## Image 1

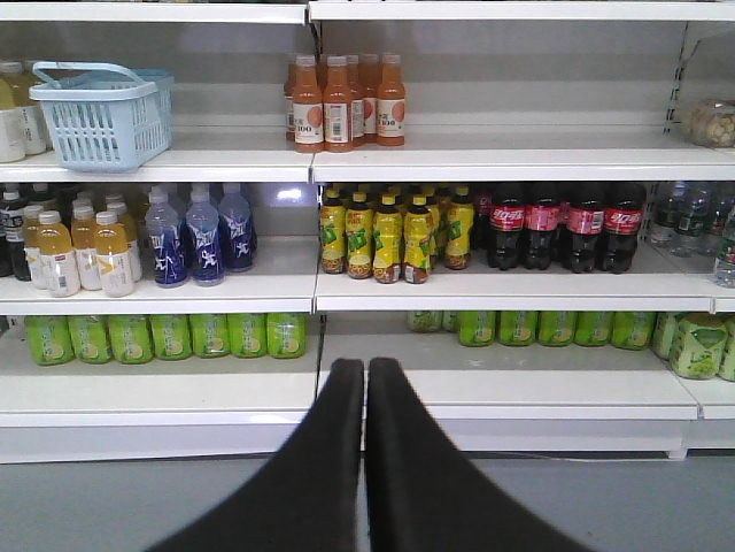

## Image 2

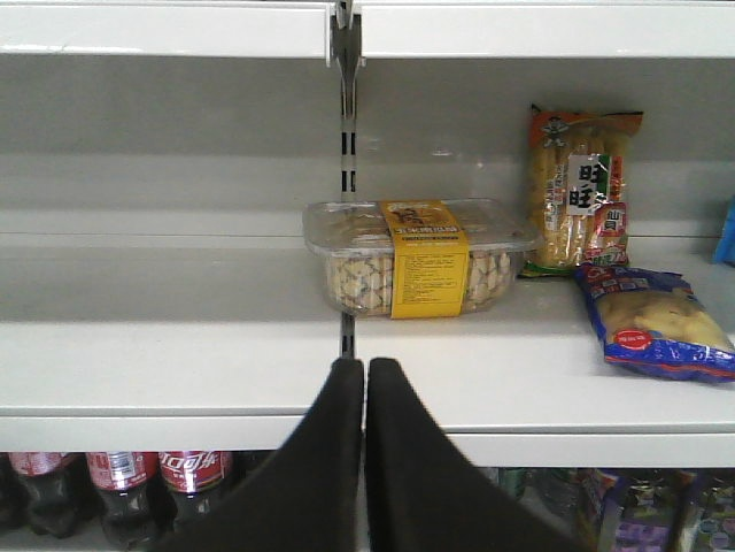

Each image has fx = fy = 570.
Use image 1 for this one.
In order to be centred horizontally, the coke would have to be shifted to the left.
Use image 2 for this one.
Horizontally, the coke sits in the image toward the left.
